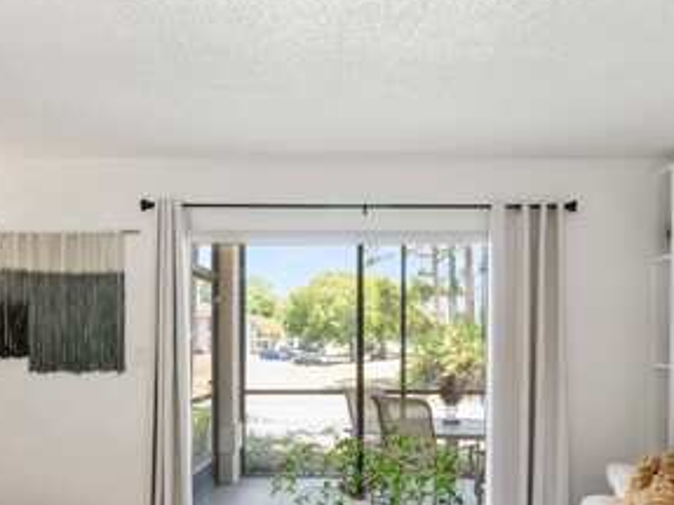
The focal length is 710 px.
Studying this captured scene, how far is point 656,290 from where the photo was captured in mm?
4313

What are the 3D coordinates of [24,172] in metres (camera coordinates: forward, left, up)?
(4.66, 1.96, 0.48)

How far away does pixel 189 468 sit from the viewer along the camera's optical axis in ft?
14.2

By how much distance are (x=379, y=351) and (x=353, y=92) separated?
2.06 m

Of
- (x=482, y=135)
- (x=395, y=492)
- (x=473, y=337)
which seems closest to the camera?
(x=395, y=492)

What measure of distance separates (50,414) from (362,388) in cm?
201

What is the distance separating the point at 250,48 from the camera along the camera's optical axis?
9.43 feet

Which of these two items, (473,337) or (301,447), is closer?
(301,447)

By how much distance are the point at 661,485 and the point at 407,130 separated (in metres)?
2.21

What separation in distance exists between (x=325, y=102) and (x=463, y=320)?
198cm

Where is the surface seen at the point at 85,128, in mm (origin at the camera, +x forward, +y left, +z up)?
(3979, 1343, 652)

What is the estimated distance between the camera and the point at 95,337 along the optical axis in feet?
14.7

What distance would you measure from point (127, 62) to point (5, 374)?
2473mm

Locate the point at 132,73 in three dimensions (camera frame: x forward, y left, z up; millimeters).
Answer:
(3175, 865, 750)

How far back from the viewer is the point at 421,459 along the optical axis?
2.83 metres

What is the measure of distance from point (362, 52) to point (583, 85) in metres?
1.06

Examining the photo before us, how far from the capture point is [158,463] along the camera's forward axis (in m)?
4.30

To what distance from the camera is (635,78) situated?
3117 millimetres

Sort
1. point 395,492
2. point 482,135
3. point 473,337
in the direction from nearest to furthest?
1. point 395,492
2. point 482,135
3. point 473,337

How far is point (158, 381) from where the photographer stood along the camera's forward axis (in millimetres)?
4353

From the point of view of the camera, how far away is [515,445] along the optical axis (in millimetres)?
4198

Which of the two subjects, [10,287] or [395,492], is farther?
[10,287]

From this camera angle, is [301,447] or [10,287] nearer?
[301,447]
